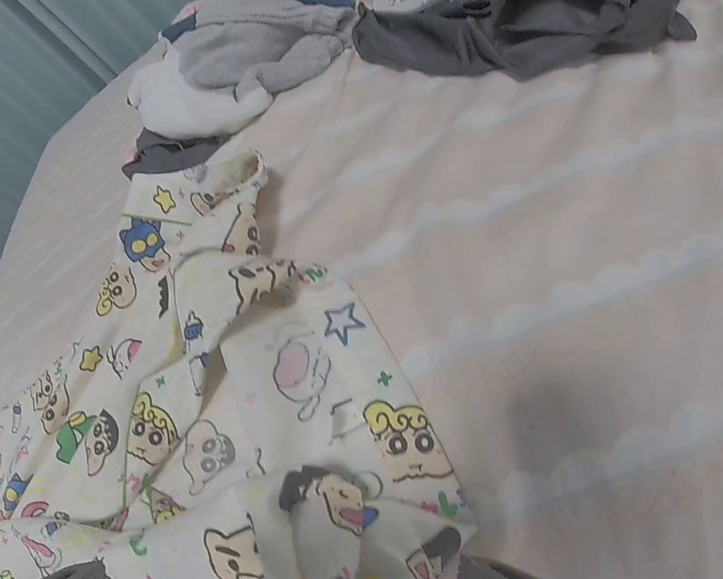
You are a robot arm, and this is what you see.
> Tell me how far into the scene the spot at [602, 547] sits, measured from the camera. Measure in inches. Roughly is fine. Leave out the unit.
5
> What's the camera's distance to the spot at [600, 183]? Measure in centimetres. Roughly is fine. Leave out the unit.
22
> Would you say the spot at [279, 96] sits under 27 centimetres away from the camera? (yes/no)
no
